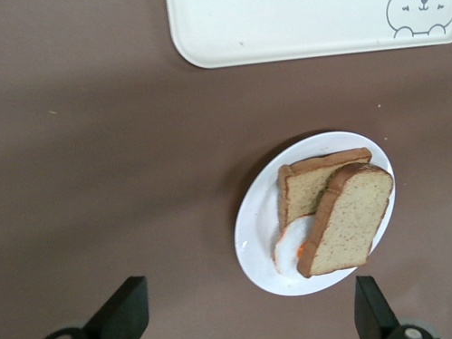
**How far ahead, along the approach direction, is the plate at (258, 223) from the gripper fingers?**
24.2cm

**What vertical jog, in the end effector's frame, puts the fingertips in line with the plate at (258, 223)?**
down: 4.3cm

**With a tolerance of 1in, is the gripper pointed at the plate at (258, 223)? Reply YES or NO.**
NO

